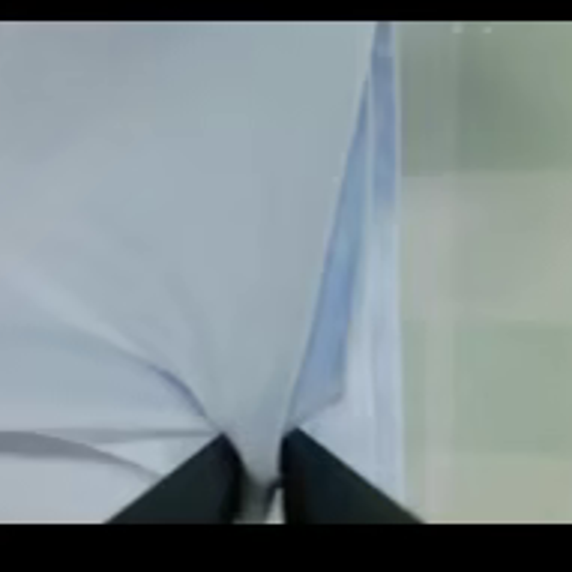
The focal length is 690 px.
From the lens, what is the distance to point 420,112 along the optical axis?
7.45 inches

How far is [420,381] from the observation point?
8.19 inches

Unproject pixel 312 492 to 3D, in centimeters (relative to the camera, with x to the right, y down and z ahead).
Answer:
(0.6, 4.4, 14.6)

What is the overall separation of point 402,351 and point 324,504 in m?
0.067

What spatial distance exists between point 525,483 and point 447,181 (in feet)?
0.311

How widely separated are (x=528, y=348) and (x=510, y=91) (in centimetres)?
7.1

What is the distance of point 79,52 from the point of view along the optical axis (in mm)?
191

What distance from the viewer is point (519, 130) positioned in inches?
7.34

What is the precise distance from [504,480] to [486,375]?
0.035 metres

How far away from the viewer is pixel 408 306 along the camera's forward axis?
7.75 inches

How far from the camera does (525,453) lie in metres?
0.208

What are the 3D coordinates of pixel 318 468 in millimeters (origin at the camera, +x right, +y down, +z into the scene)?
(8, 42, 158)

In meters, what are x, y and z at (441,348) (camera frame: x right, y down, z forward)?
(0.046, 0.019, 0.204)

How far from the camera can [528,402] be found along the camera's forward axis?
0.667ft

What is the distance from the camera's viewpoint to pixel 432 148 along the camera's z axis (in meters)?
0.191

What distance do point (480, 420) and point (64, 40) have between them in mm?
164

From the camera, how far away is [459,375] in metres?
0.205

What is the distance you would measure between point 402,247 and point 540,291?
0.135 ft
